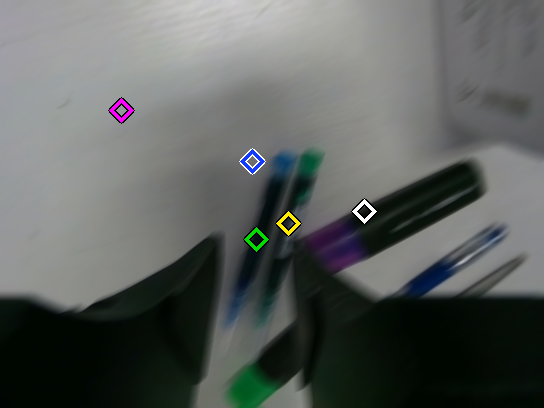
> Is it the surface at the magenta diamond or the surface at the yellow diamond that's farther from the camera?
The surface at the yellow diamond
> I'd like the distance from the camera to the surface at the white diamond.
184 millimeters
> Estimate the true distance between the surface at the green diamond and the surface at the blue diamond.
43 millimeters
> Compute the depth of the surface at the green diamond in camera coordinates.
187 millimeters
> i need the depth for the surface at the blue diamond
173 millimeters
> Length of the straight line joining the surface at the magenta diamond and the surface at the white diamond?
134 millimeters
